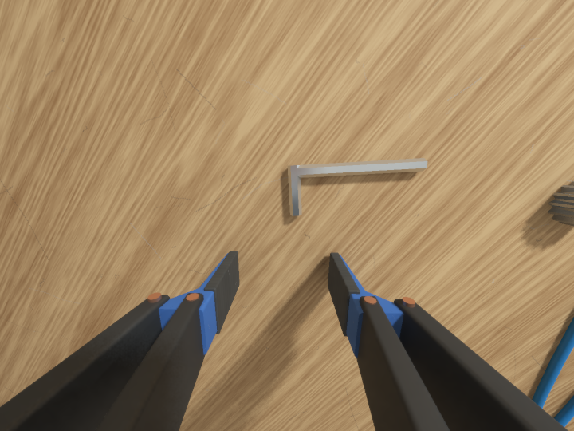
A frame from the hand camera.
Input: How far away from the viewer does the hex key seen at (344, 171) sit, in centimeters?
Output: Close to 11.1cm.
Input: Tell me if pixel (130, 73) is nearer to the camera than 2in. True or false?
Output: False.
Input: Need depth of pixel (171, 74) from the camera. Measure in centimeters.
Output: Its depth is about 10.8cm.
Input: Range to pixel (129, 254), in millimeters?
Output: That's 135mm.
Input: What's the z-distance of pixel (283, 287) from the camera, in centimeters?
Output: 13.7cm or so.
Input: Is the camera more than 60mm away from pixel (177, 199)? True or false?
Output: True.
